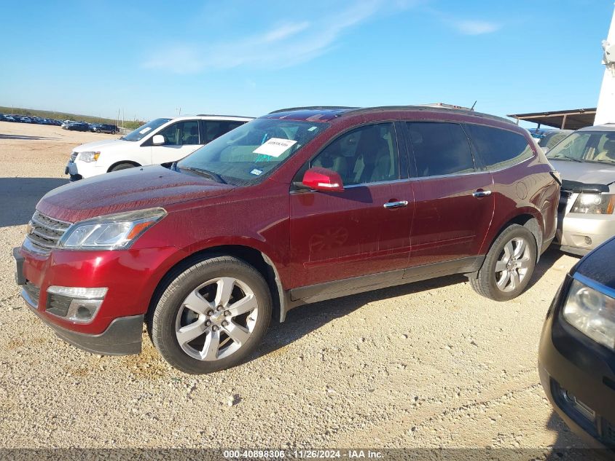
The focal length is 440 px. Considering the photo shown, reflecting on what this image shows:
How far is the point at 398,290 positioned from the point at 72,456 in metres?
3.20

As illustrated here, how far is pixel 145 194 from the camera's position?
2905 millimetres

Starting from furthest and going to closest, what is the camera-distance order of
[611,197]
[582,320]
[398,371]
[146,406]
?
[611,197], [398,371], [146,406], [582,320]

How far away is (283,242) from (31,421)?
5.85ft

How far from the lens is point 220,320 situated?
2910 mm

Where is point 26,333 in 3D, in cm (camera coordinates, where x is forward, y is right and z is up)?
(331, -211, -77)

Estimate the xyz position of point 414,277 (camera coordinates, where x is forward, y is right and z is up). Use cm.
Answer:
(389, 95, -42)

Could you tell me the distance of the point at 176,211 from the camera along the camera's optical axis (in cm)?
274

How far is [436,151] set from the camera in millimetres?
3890

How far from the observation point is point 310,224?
10.3 ft

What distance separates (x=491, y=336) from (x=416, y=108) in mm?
2080

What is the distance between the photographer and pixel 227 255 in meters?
2.92

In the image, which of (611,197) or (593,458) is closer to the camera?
(593,458)

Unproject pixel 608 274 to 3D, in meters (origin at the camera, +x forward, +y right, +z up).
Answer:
(2.18, 1.49, -0.22)

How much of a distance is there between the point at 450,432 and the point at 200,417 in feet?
4.73

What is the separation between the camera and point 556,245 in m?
5.55

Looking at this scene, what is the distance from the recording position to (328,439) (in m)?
2.42

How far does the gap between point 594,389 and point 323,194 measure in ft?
6.42

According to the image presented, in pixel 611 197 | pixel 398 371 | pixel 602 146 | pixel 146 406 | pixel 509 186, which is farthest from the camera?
pixel 602 146

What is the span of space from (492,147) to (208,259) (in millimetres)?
3017

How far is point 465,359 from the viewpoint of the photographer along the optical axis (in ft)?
10.8

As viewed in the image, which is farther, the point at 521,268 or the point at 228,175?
the point at 521,268

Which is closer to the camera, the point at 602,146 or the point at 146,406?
the point at 146,406
